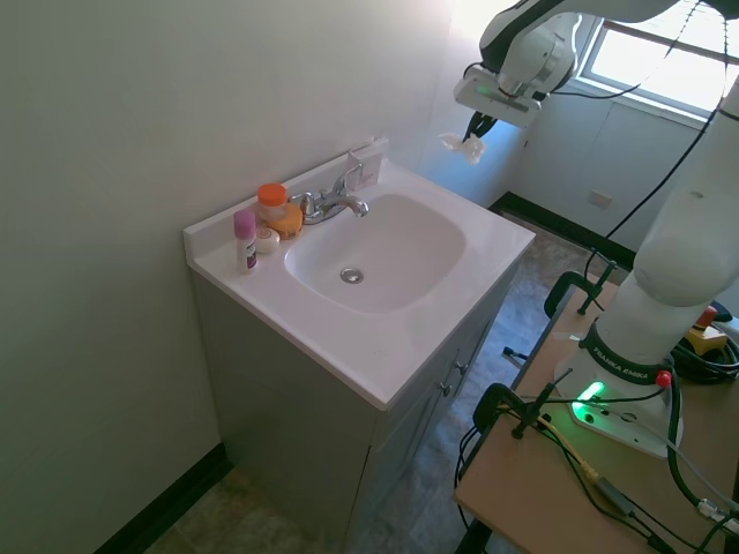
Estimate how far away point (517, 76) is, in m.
0.839
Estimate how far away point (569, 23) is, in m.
0.830
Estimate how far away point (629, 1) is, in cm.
62.3
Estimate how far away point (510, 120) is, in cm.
103.4
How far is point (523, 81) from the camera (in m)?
0.847
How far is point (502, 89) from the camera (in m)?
0.952
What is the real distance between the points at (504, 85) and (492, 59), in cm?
14.6
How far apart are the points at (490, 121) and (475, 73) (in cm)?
12.9
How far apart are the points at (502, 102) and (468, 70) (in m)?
0.110
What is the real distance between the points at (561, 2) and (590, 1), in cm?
4.3
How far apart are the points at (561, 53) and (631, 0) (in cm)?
18.9
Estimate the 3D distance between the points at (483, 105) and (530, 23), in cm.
27.0
